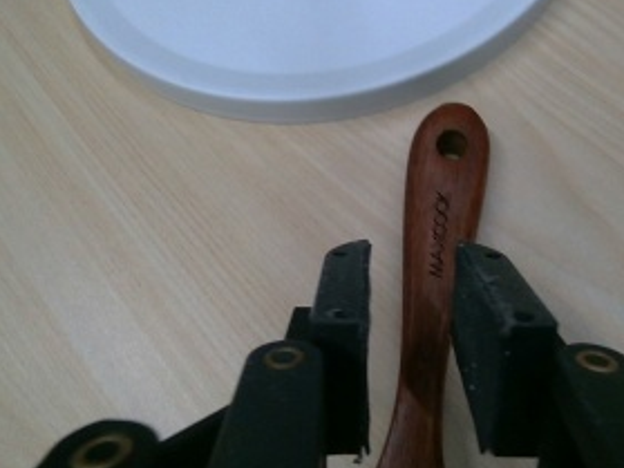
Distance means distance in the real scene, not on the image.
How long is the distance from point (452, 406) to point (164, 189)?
11.5cm

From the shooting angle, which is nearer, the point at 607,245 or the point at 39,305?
the point at 607,245

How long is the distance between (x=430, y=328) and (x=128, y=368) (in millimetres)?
90

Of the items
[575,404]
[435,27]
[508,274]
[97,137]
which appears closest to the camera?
[575,404]

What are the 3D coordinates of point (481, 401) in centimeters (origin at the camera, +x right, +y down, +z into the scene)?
(2.8, 2.8, 7.8)

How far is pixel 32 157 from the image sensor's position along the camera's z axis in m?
0.186

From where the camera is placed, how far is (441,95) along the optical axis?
162 millimetres

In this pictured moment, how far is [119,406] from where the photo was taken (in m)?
0.146

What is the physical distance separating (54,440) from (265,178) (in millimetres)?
99

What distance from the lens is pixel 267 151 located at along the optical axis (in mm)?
168

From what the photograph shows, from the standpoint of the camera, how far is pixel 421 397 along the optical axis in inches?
4.87

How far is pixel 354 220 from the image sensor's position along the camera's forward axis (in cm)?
15.2

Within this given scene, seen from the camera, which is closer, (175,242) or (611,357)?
(611,357)

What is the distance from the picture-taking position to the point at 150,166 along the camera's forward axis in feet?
0.573

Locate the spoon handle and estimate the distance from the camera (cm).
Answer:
[448, 186], 14.1 cm

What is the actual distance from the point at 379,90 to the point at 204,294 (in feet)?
0.277

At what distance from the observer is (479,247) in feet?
0.304

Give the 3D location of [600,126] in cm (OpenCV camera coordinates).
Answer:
(9.2, -3.4, 14.6)
